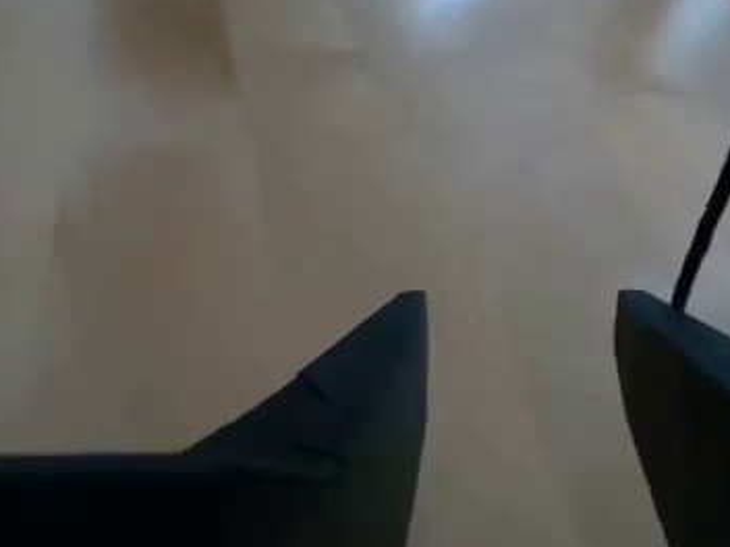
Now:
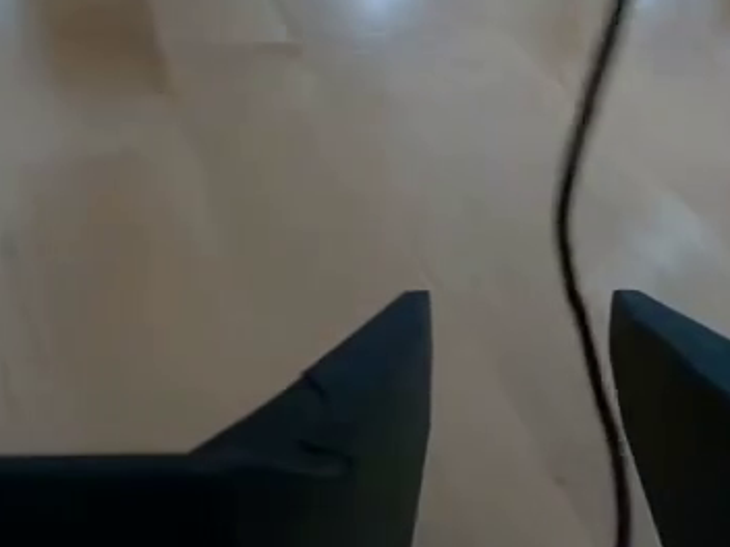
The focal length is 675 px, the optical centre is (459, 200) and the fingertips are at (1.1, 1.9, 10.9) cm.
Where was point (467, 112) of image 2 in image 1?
[520, 131]
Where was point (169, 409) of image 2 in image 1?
[191, 408]
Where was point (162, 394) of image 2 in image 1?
[189, 390]
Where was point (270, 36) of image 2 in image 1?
[336, 42]
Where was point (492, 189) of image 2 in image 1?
[537, 207]
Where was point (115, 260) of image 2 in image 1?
[162, 252]
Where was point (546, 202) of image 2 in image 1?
[591, 223]
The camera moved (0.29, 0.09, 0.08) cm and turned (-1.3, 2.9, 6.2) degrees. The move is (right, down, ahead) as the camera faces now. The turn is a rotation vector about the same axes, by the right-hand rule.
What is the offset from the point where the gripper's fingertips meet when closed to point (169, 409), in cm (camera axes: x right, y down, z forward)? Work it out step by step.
In image 1: (191, 408)
Lens distortion: too large to triangulate
Depth by eye ≈ 12.1 cm
Right of the camera = (x - centre x) × depth / focal length = (169 - 459) × 12.1 / 675 = -5.2 cm
Down from the camera = (y - centre y) × depth / focal length = (409 - 200) × 12.1 / 675 = 3.7 cm
From the fingertips = (right, down, depth) - fingertips = (-5.2, 3.7, 12.1) - (1.1, 1.9, 10.9) = (-6.3, 1.8, 1.2) cm
Would closing now pinch that exact spot? no
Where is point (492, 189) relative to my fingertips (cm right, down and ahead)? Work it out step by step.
In image 1: (537, 207)
Lens distortion: small
Corrected for the turn = (537, 207) rotated by (1.3, -2.9, -6.2) degrees = (502, 185)
Shift in x = 502 - 492 = 10 px
Pixels from centre = 502 - 459 = 43 px
Depth = (focal length × move right - pixels from centre × move ahead) / shift = (675 × 0.29 - 43 × 0.08) / 10 = (195.75 - 3.44) / 10 = 192.31 / 10 = 19.2 cm
Right of the camera = (x - centre x) × depth / focal length = (492 - 459) × 19.2 / 675 = 0.9 cm
Down from the camera = (y - centre y) × depth / focal length = (189 - 200) × 19.2 / 675 = -0.3 cm
From the fingertips = (right, down, depth) - fingertips = (0.9, -0.3, 19.2) - (1.1, 1.9, 10.9) = (-0.2, -2.2, 8.3) cm
Would closing now pinch that exact spot? no
